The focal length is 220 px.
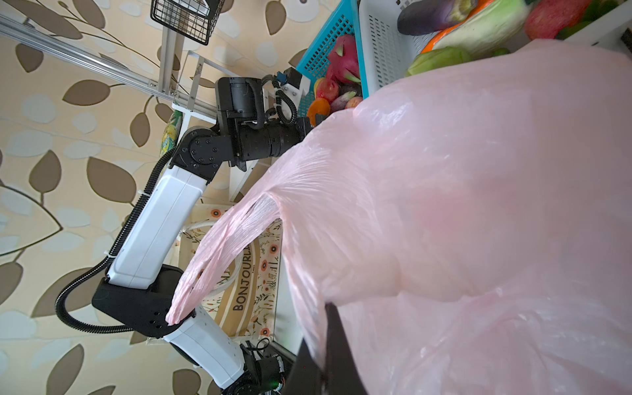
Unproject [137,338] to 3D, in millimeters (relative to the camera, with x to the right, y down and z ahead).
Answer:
(-545, 398, 643)

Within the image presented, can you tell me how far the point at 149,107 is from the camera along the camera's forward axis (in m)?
0.769

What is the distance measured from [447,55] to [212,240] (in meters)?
0.341

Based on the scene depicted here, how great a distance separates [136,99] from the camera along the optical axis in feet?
2.465

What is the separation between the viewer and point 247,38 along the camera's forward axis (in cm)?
59.2

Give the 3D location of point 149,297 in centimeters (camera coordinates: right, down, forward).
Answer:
(-25.1, 14.1, 31.8)

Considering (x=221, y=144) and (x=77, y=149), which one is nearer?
(x=221, y=144)

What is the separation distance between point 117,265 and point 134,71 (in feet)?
2.351

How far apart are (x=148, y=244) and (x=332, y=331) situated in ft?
1.124

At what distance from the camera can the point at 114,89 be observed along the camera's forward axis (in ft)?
2.358

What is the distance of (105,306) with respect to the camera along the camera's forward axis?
29.4cm

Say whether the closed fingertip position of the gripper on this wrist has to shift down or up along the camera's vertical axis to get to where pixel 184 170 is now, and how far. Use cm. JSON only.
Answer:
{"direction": "up", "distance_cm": 7.8}

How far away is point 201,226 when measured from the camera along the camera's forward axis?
1.945 ft

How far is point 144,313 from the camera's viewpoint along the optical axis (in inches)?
12.58

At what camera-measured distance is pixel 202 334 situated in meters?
0.393

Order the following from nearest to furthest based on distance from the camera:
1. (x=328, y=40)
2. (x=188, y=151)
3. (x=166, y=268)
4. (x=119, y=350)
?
(x=188, y=151)
(x=166, y=268)
(x=328, y=40)
(x=119, y=350)

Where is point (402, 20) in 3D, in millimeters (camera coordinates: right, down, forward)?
(146, -303, 417)

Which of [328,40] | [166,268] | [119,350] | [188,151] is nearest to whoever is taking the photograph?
[188,151]

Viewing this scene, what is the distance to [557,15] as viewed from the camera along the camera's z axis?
8.59 inches

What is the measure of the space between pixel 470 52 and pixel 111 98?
97.8 centimetres

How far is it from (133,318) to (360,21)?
58.7cm

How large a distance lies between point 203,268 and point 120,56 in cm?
83.3

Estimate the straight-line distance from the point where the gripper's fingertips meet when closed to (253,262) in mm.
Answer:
606

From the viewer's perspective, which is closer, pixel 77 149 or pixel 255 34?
pixel 255 34

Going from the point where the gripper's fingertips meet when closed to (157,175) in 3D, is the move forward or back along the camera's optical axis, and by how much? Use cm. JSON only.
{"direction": "forward", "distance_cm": 23.1}

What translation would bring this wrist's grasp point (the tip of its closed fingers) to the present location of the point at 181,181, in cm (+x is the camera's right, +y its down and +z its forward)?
(-19.6, -6.4, 21.1)

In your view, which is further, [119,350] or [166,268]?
[119,350]
